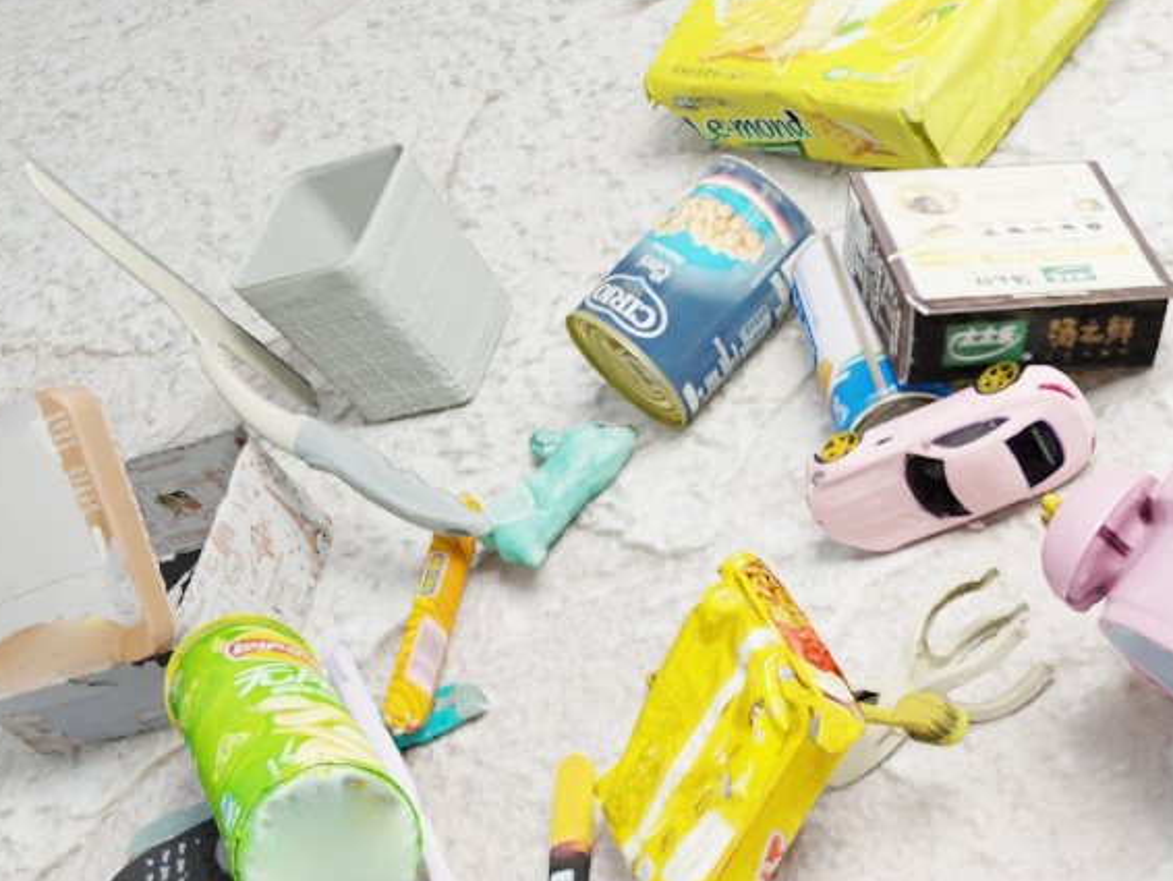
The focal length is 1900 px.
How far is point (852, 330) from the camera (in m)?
0.810
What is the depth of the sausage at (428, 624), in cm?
89.7
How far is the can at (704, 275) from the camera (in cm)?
90.8
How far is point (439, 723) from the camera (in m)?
0.884
